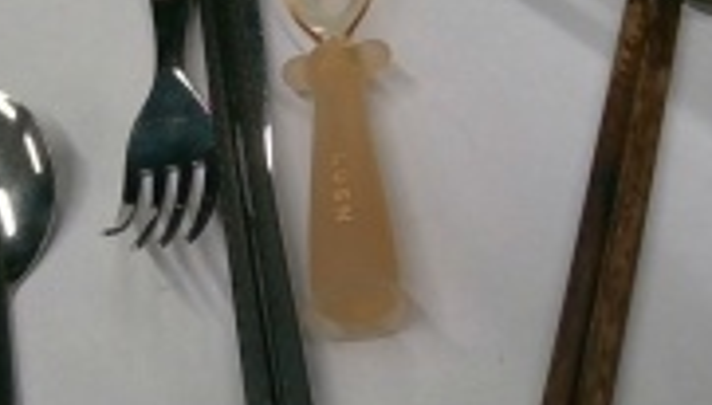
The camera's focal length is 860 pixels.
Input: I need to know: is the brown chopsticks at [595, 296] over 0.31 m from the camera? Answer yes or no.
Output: No
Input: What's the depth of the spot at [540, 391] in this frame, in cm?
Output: Estimated at 16.3 cm.
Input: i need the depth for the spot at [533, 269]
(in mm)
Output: Estimated at 180 mm.
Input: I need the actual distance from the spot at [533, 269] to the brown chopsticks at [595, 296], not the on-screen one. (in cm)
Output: I'd say 1.4 cm.
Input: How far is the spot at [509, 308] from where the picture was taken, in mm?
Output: Maybe 175 mm.
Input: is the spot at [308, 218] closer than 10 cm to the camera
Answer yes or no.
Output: No
